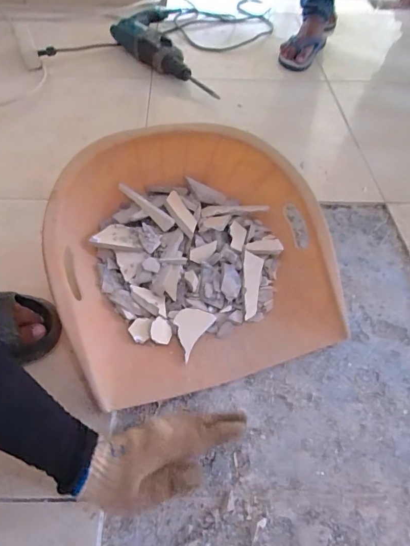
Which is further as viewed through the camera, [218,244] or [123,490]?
[218,244]

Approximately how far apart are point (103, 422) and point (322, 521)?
0.283 m

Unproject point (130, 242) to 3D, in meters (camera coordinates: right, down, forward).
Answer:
(-0.121, -0.050, 0.590)

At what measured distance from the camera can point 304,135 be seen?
2.973ft

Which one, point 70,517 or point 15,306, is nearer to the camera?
point 70,517

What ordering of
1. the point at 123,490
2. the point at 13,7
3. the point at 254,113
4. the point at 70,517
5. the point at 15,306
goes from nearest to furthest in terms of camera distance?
the point at 123,490 < the point at 70,517 < the point at 15,306 < the point at 254,113 < the point at 13,7

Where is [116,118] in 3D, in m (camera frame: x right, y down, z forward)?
(-0.261, -0.457, 1.056)

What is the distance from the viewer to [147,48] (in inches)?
38.61

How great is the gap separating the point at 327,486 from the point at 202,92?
0.917m

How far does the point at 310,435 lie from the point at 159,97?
970 mm

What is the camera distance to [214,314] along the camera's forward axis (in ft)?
1.885

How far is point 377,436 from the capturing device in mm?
495

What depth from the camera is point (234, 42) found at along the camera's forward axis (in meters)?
1.225

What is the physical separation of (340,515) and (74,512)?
30.5cm

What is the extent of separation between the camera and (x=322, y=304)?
576mm

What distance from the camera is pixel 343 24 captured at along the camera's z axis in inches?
47.33

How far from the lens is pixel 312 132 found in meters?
0.908

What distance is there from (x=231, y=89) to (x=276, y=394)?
2.647 feet

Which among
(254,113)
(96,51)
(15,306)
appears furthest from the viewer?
(96,51)

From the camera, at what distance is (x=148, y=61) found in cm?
101.8

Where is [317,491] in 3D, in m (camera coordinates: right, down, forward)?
(0.134, 0.260, 0.454)

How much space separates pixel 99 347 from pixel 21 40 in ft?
3.282

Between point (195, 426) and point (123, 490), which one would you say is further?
point (195, 426)
